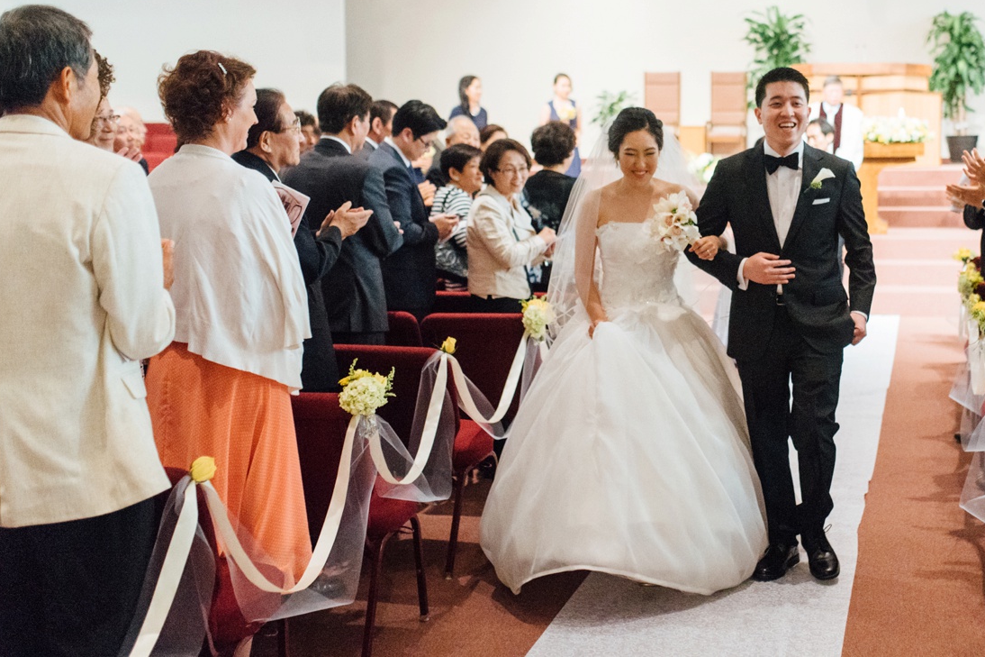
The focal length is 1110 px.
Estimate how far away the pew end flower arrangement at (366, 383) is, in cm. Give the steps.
Opposite edges: (356, 358), (356, 415)
True size ≈ 15.6 cm
Apparent size = 415 - 358 = 57 px
Distance = focal length * true size / apparent size = 1110 * 15.6 / 57 = 303.8 cm
